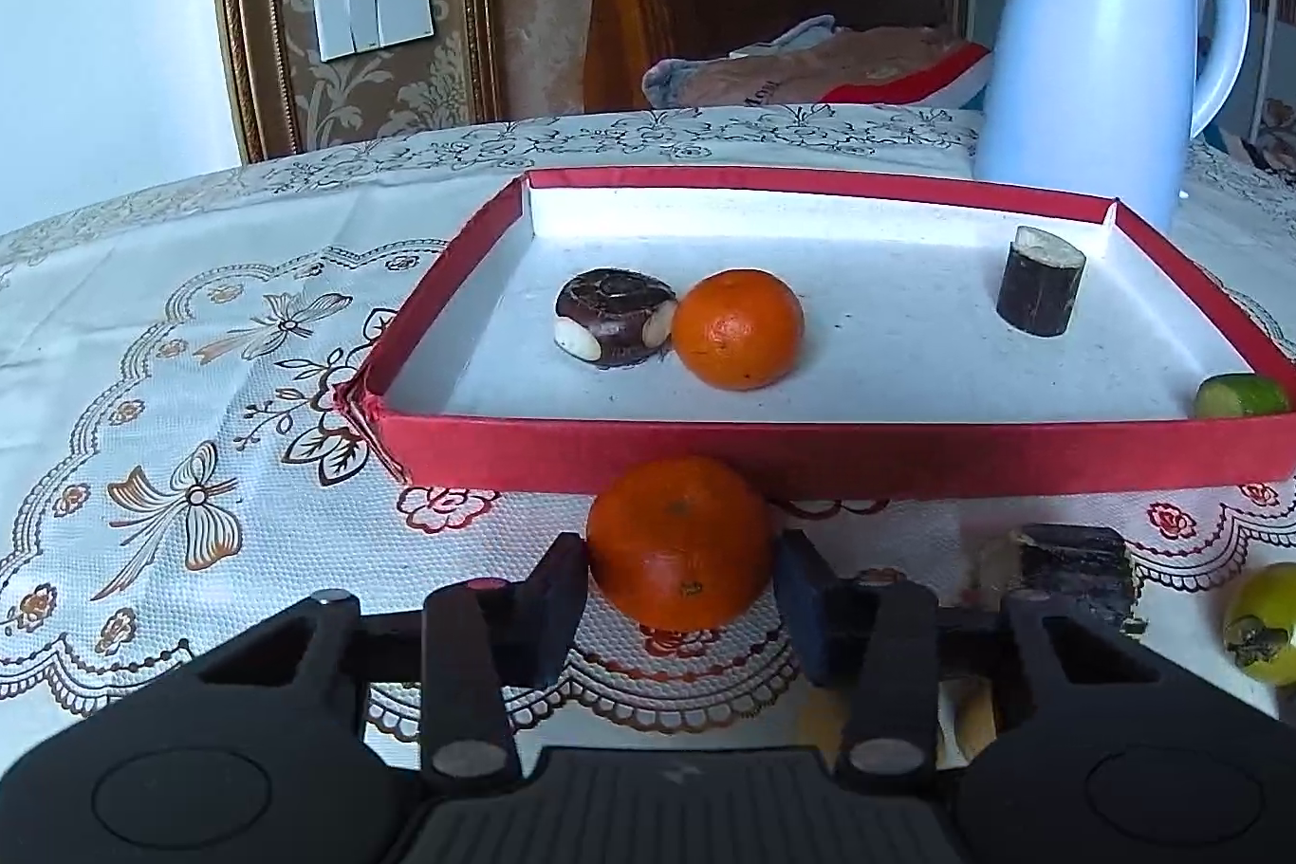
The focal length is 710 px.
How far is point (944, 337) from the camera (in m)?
0.27
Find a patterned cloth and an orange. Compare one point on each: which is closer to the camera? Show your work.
Patterned cloth: at (146, 474), depth ≈ 20.2 cm
Orange: at (678, 534), depth ≈ 14.2 cm
Comparison: 14.2 < 20.2
Answer: orange
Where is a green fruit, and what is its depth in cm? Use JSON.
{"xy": [1264, 641], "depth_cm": 12.1}
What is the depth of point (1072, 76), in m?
0.35
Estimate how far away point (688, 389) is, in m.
0.24
